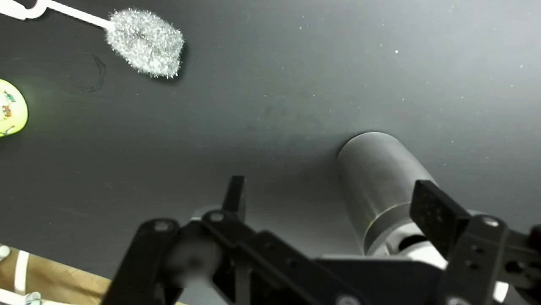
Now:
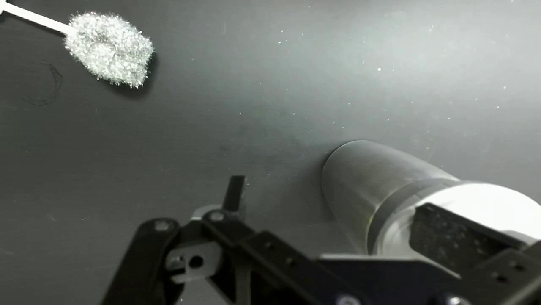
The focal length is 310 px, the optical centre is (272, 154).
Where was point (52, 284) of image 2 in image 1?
[116, 238]
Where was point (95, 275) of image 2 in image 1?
hidden
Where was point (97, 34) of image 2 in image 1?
[134, 32]
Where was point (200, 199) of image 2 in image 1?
[232, 171]
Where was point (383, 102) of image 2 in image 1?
[399, 83]
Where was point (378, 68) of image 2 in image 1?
[396, 51]
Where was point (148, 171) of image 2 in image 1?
[186, 148]
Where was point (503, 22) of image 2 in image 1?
out of view
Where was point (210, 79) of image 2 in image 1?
[237, 65]
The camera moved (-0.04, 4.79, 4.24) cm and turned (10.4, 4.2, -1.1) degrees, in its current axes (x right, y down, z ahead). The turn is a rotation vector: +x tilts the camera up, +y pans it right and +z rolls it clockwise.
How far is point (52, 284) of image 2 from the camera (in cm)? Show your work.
Same point in image 1: (116, 238)
Lens distortion: small
Without the rotation = (116, 238) rotated by (-10.4, -4.2, 1.1) degrees = (71, 304)
Shift in y = 304 - 284 = 20 px
Pixels from centre = 304 - 154 = 150 px
Depth = (focal length * move down - pixels from centre * move ahead) / shift = (310 * 4.79 - 150 * 4.24) / 20 = (1484.9 - 636) / 20 = 848.9 / 20 = 42.4 cm
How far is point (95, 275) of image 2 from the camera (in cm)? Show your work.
Same point in image 1: hidden, so can't triangulate
Estimated depth ≈ 42.0 cm
